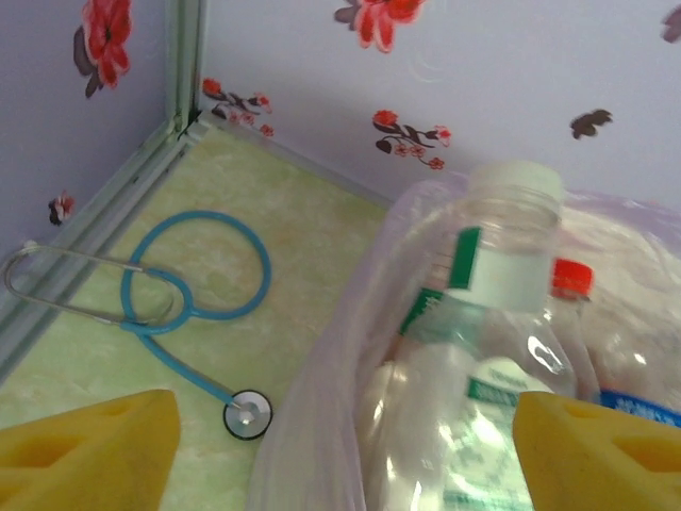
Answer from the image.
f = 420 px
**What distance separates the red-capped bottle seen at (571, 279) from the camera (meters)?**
0.228 m

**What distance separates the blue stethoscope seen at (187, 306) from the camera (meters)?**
0.411 m

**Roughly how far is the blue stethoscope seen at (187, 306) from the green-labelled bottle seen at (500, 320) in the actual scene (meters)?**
0.329 m

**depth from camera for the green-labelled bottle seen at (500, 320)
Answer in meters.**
0.161 m

